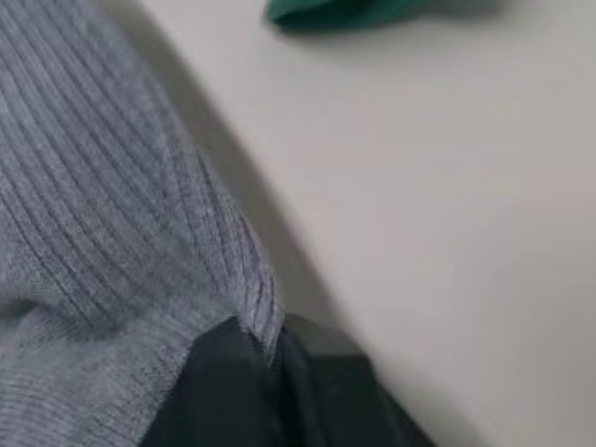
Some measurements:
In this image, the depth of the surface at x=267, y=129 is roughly 5.2 in.
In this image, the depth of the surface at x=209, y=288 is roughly 4.1 in.
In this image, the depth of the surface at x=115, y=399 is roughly 3.8 in.
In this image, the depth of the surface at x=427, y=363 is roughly 4.2 in.
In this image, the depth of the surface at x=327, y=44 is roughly 5.5 in.
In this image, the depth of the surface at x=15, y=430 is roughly 3.9 in.
